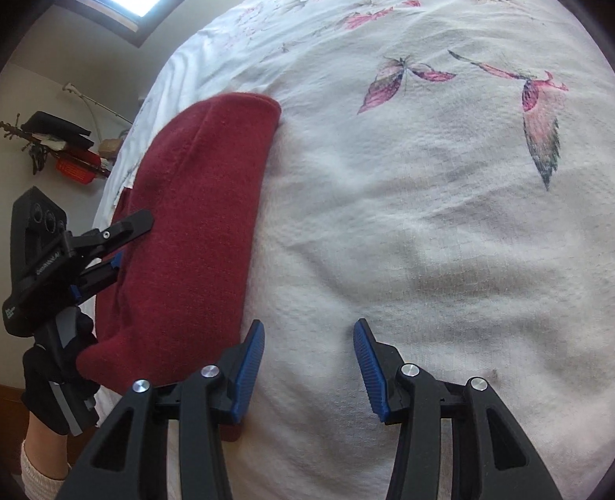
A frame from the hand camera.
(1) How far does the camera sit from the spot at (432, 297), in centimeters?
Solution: 10.2 cm.
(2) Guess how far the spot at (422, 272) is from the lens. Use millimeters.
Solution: Depth: 108 mm.
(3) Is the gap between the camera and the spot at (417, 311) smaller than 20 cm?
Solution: yes
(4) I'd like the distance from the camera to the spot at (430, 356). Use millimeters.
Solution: That's 94 mm.
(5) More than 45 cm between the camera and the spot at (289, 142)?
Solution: no
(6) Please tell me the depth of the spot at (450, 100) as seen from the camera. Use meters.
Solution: 0.120 m.
